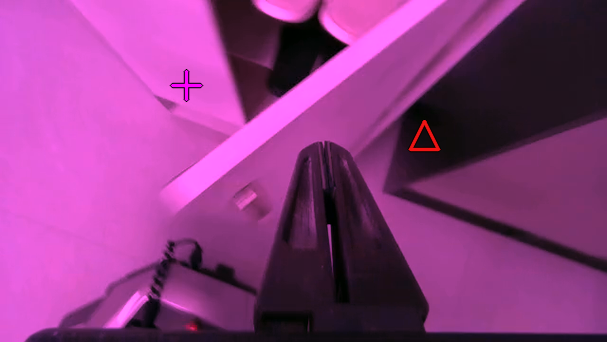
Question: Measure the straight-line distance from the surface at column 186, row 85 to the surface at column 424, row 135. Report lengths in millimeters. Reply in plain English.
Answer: approx 611 mm

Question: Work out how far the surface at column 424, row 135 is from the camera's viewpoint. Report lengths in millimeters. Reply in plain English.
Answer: Roughly 808 mm.

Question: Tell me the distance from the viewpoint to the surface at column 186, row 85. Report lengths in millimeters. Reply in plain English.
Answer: It's about 741 mm away.

